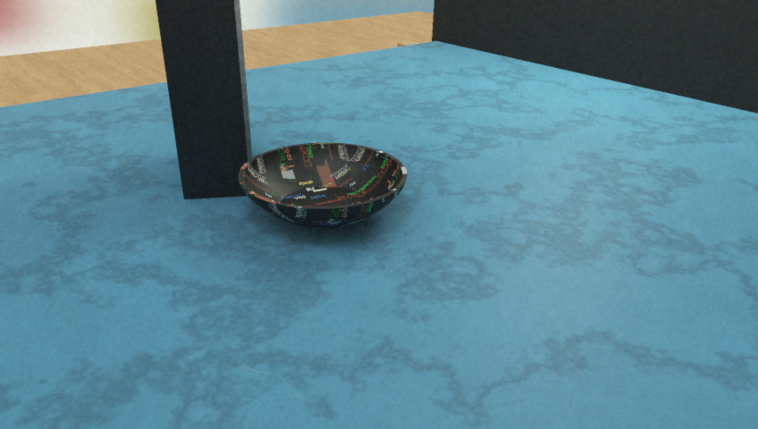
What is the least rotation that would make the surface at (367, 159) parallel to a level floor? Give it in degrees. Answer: 58°
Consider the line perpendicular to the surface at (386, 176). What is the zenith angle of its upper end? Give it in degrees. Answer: 49°
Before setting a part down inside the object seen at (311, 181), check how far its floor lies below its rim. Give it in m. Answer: 0.03 m
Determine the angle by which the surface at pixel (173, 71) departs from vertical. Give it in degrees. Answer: 0°
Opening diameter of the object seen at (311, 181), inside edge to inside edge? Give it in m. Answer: 0.12 m
